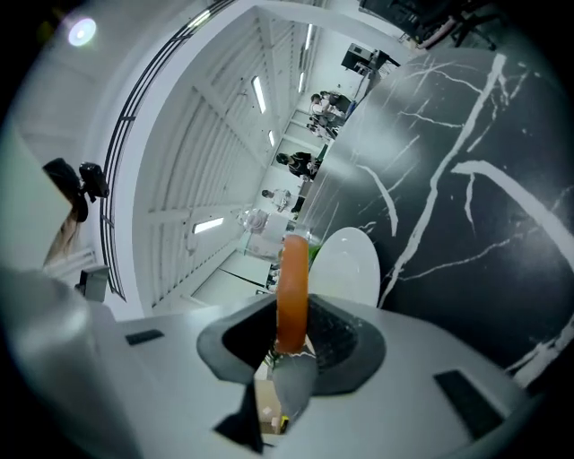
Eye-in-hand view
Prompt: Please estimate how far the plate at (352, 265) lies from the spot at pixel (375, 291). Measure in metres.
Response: 0.051m.

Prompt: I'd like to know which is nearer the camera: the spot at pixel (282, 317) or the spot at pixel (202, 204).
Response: The spot at pixel (282, 317).

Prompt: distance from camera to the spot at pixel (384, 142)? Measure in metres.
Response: 0.151m.

